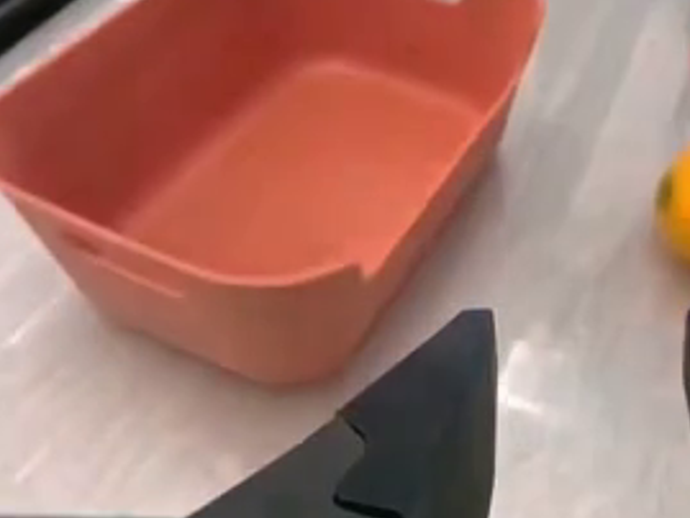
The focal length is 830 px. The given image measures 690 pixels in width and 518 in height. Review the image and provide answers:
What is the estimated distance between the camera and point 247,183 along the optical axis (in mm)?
384

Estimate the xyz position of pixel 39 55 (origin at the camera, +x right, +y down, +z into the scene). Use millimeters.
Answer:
(-153, -106, 460)

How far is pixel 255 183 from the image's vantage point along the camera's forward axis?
0.384 metres

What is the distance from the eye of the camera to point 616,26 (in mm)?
454

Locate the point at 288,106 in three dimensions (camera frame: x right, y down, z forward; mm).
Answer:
(-26, -75, 416)

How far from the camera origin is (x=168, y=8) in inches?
14.16

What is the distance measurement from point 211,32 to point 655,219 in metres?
0.212

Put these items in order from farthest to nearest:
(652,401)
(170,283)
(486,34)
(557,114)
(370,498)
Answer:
(557,114), (486,34), (652,401), (170,283), (370,498)

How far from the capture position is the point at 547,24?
0.457 m

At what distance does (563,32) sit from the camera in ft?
1.485

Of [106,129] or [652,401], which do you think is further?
[106,129]

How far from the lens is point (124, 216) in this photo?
37.0 centimetres

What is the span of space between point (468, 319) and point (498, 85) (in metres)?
0.297

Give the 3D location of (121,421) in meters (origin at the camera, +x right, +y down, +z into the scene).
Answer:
(-0.075, 0.057, 0.316)

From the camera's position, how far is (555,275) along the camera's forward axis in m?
0.341

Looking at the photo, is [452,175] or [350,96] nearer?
[452,175]

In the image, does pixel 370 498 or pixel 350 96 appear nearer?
pixel 370 498

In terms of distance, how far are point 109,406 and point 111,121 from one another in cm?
11.3

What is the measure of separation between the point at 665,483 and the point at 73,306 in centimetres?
23.4

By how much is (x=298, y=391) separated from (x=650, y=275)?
151 mm

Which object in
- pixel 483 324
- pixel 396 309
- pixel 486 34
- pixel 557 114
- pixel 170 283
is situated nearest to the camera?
pixel 483 324

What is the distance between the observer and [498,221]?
1.190ft

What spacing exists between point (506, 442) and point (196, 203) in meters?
0.171
